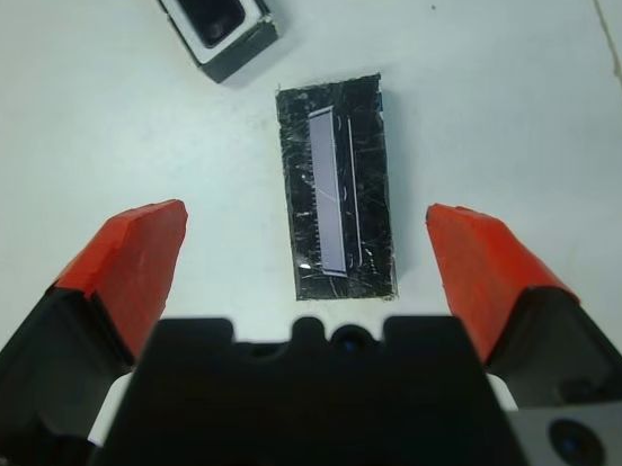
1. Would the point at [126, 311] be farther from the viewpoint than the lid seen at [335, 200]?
No.
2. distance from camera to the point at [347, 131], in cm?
16.8
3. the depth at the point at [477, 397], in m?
0.046
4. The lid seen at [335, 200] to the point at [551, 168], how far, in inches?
4.3
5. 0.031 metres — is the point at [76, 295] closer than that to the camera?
No.
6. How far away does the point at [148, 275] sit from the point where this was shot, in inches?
3.7
